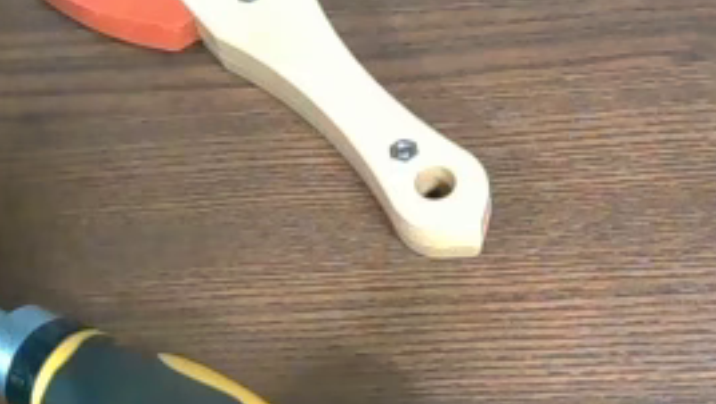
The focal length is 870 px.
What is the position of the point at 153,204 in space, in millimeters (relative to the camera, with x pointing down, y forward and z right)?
(0, 244, -57)

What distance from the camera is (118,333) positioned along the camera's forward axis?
0.736 feet

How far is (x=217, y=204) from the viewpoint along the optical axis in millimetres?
241

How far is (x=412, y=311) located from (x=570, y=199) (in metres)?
0.052

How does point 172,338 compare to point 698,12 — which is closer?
point 172,338

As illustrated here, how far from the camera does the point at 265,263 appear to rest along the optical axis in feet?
0.754

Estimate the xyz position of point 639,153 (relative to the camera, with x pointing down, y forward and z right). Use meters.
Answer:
(-0.013, 0.233, 0.077)

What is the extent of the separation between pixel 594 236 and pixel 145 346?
117 mm

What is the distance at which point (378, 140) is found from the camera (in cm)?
22.5

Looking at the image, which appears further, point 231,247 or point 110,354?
point 231,247

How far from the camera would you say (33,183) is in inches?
9.97

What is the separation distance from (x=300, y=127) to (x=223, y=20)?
39 mm

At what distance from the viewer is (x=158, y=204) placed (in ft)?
0.800

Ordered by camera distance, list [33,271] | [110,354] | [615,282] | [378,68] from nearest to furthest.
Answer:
[110,354]
[615,282]
[33,271]
[378,68]

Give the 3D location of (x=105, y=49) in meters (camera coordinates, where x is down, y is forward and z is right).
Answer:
(-0.049, 0.278, -0.081)

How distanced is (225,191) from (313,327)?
0.162ft

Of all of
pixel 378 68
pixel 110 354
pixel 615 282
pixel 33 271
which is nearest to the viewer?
pixel 110 354

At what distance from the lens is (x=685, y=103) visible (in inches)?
9.45

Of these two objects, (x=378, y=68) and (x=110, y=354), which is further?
(x=378, y=68)

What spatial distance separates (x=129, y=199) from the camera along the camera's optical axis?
0.808ft

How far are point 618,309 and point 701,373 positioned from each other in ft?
0.077

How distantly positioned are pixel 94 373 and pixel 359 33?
132 mm

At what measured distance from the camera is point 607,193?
22.8 cm
